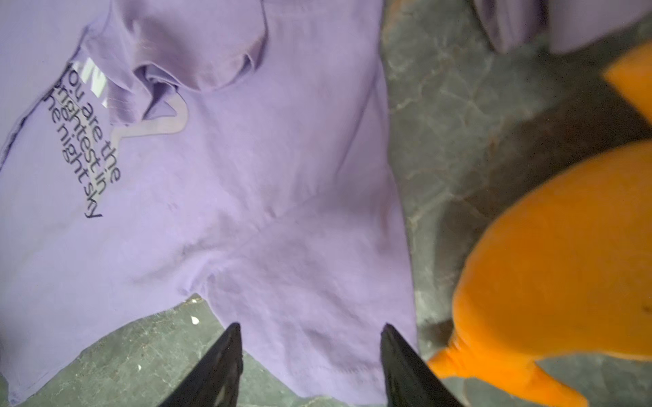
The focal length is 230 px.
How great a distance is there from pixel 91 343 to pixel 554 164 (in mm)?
419

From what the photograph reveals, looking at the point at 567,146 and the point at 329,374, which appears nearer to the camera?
the point at 567,146

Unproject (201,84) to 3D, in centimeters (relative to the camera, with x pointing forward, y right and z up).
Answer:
(16.9, -8.1, 8.3)

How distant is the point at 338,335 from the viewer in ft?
0.53

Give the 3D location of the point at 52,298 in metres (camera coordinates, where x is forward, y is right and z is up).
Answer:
(0.262, -0.299, -0.102)

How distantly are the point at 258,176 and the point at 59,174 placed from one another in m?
0.23

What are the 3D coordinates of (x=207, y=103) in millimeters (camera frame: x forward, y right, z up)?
(169, -77, 70)

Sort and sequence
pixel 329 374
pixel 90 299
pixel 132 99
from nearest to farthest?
pixel 329 374, pixel 132 99, pixel 90 299

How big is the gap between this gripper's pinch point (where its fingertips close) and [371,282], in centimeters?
6.7

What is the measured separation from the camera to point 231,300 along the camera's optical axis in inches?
7.25

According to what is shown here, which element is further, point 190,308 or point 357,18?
point 190,308

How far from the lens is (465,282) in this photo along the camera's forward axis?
0.11 m

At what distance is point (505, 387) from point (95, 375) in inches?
15.06

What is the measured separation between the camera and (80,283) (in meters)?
0.24

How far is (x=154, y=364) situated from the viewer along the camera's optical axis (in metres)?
0.22

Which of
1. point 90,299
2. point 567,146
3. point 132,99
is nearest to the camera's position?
point 567,146

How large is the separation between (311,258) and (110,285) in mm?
216

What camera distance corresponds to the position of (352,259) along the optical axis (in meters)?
0.15

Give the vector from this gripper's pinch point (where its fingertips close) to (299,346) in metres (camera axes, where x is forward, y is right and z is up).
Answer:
(0.076, -0.009, -0.049)

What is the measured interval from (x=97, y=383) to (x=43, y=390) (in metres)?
0.12

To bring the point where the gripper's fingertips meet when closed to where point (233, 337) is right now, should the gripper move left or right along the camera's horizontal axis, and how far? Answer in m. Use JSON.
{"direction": "left", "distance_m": 0.028}

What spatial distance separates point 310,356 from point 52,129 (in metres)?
0.32

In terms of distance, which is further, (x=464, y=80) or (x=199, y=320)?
(x=199, y=320)

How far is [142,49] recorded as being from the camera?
0.17 m

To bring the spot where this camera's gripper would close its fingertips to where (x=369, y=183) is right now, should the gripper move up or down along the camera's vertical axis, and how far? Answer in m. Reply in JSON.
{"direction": "up", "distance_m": 0.062}

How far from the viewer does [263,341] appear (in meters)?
0.18

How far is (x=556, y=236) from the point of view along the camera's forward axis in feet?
0.27
